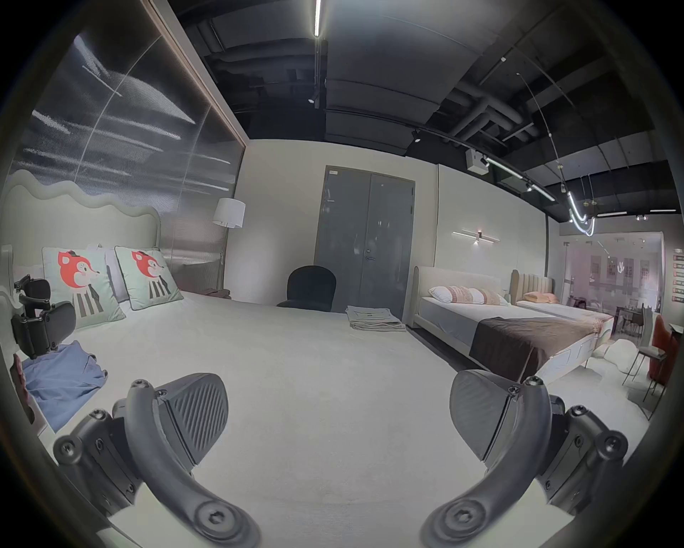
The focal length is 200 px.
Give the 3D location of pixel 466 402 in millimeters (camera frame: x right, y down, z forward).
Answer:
(103, 105, 125)

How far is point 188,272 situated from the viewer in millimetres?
1831

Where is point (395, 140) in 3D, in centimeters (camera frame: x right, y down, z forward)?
(79.4, -200.6, 253.5)

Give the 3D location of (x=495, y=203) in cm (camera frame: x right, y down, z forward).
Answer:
(300.8, -140.6, 308.5)

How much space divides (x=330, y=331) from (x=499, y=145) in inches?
193.32

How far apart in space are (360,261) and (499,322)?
78.86 inches

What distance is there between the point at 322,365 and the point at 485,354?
145.2 cm

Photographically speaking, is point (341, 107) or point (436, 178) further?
point (436, 178)

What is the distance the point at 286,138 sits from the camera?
2694 mm

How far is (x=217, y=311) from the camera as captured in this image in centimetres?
97.4

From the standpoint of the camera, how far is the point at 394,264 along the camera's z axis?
9.805ft

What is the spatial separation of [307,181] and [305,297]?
1.831m

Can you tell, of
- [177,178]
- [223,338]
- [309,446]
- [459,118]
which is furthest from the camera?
[459,118]

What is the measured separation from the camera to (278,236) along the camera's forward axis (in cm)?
276.3

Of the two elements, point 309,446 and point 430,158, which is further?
point 430,158

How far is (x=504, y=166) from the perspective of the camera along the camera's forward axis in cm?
214.6

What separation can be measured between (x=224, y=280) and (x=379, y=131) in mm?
3111

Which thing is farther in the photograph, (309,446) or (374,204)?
(374,204)

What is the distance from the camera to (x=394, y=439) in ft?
1.016

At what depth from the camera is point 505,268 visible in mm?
3164

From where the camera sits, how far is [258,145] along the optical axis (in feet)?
8.723

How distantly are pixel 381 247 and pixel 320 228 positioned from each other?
0.949 m

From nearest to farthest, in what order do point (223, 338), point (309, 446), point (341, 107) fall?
1. point (309, 446)
2. point (223, 338)
3. point (341, 107)
